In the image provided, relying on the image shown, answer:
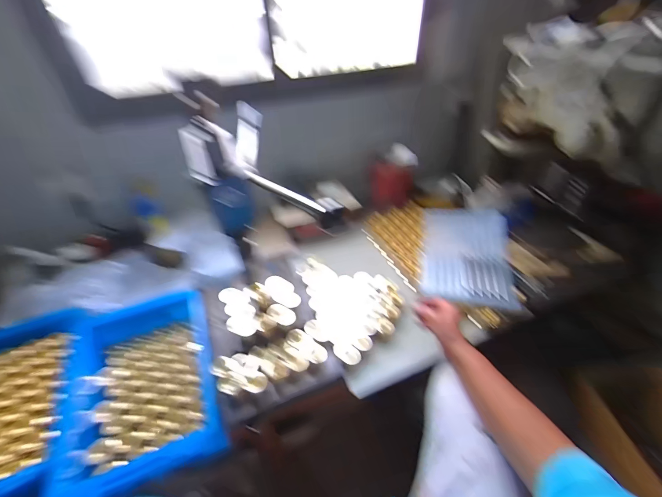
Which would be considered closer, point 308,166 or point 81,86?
point 81,86

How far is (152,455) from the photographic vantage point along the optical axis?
20.98 inches

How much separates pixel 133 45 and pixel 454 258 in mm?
958

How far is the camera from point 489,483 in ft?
1.409

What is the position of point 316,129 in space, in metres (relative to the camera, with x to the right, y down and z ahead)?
(-0.060, -0.499, 1.268)

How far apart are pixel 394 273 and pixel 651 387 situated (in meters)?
0.782

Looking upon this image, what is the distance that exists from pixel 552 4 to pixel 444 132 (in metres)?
0.406

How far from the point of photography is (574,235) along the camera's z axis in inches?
32.73

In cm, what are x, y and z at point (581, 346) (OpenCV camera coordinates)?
(82.8, 32.3, 99.4)

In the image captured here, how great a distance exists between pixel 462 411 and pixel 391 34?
1057mm

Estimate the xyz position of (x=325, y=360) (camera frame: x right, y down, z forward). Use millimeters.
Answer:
(-13, 240, 644)

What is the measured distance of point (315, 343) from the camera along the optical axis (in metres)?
0.662

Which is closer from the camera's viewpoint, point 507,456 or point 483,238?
point 507,456

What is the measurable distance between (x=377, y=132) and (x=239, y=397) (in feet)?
3.130

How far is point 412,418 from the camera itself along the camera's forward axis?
61.2 cm

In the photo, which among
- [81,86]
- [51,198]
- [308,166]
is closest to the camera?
[81,86]

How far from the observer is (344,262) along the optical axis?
3.294 ft

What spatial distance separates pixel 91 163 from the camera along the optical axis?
2.572 feet

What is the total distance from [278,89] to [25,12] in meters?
0.779

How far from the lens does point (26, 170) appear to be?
0.745 m

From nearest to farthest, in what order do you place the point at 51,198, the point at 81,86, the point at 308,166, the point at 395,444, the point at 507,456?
1. the point at 507,456
2. the point at 395,444
3. the point at 81,86
4. the point at 51,198
5. the point at 308,166

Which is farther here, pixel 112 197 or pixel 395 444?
pixel 112 197

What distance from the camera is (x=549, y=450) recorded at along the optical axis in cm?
40.4
